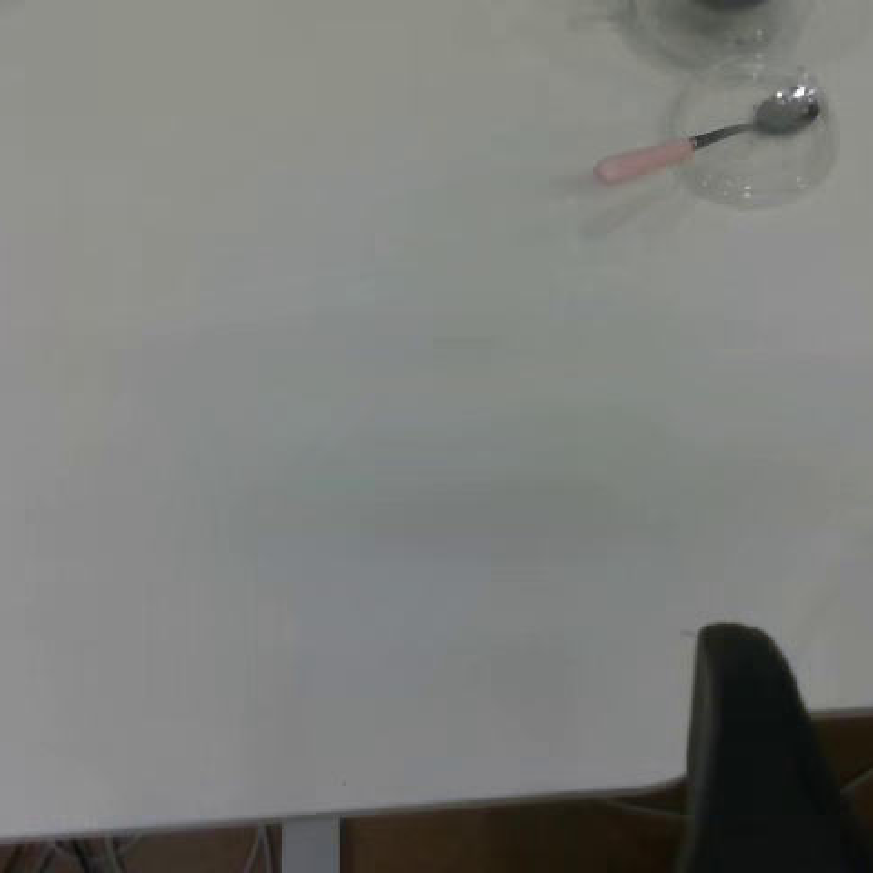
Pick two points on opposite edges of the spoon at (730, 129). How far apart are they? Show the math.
Real size ≈ 12.8 cm
Edge pixels: (595, 174), (819, 100)
Apparent size = √((819 - 595)² + (174 - 100)²) = 236 px
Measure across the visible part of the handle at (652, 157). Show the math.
Real size ≈ 5.3 cm
Edge pixels: (595, 176), (692, 144)
Apparent size = √((692 - 595)² + (176 - 144)²) = 102 px
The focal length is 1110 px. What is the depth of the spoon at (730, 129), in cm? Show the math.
Distance from the camera = focal length × real size / apparent size = 1110 × 12.8 / 236 = 60.2 cm
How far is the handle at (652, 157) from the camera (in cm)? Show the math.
Distance from the camera = focal length × real size / apparent size = 1110 × 5.3 / 102 = 57.7 cm
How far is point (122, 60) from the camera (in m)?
0.609
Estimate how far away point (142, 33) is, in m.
0.617
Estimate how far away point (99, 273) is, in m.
0.548
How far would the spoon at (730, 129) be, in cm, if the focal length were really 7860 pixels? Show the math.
Distance from the camera = focal length × real size / apparent size = 7860 × 12.8 / 236 = 426.3 cm
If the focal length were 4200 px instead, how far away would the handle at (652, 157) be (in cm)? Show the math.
Distance from the camera = focal length × real size / apparent size = 4200 × 5.3 / 102 = 218.2 cm
